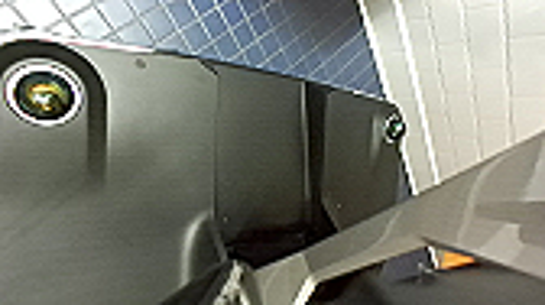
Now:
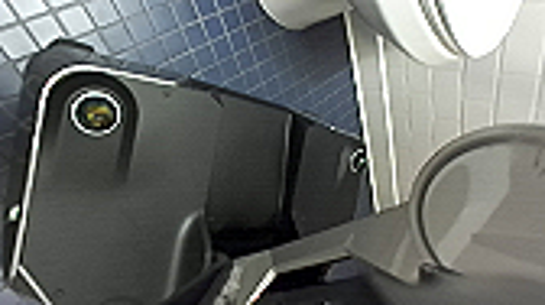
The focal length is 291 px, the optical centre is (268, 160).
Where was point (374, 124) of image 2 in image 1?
[400, 94]
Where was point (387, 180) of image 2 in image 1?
[423, 155]
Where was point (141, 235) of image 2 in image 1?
[134, 249]
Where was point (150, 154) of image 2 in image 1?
[131, 143]
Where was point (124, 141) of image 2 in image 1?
[92, 129]
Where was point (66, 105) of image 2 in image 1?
[1, 88]
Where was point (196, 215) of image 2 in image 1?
[204, 217]
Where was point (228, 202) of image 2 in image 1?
[243, 197]
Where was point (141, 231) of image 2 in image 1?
[133, 245]
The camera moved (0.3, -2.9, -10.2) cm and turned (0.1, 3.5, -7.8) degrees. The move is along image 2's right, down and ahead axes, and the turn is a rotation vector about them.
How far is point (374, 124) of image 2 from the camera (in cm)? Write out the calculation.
Same point in image 1: (400, 94)
Lens distortion: small
Without the rotation = (400, 94) rotated by (-0.1, -3.5, 7.8) degrees = (387, 113)
Disparity in x = 387 − 374 = 13 px
Pixels from centre = 387 − 268 = 119 px
Depth = (focal length × move right − pixels from centre × move ahead) / disparity = (291 × 0.3 − 119 × (-10.2)) / 13 = (87.3 − (-1213.8)) / 13 = 1301.1 / 13 = 100.1 cm
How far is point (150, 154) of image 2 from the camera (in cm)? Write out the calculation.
Same point in image 1: (131, 143)
Lens distortion: small
Without the rotation = (131, 143) rotated by (-0.1, -3.5, 7.8) degrees = (112, 123)
Disparity in x = 112 − 150 = -38 px
Pixels from centre = 112 − 268 = -156 px
Depth = (focal length × move right − pixels from centre × move ahead) / disparity = (291 × 0.3 − (-156) × (-10.2)) / (-38) = (87.3 − 1591.2) / (-38) = -1503.9 / (-38) = 39.6 cm
